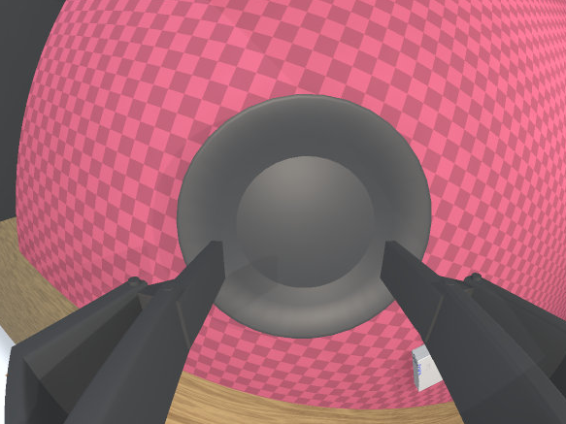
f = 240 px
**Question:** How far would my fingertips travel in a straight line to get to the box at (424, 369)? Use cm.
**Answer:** 23.6

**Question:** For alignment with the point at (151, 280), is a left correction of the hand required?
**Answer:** Yes.

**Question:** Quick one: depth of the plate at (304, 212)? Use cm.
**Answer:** 17.6

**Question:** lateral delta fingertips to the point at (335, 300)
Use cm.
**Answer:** 3.0 right

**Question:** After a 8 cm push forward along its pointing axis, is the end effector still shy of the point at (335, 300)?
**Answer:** No.

